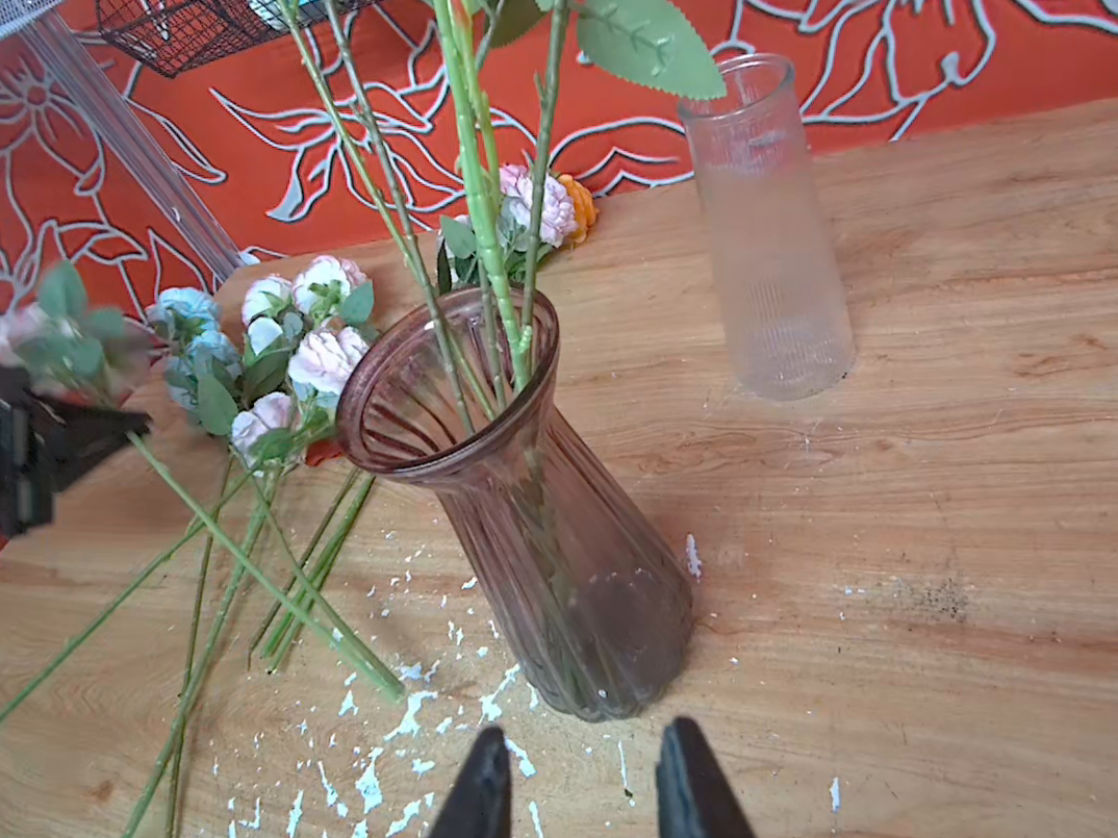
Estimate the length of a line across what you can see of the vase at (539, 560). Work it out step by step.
Physical size ≈ 21.9 cm
Edges: (414, 311), (618, 718)
Apparent size = √((618 - 414)² + (718 - 311)²) = 455 px
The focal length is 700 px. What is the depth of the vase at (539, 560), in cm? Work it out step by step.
Depth = focal length · physical size / apparent size = 700 · 21.9 / 455 = 33.7 cm
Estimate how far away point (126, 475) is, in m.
0.728
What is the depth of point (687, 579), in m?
0.400
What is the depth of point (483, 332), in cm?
31.3
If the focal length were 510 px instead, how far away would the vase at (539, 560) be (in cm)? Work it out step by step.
Depth = focal length · physical size / apparent size = 510 · 21.9 / 455 = 24.5 cm
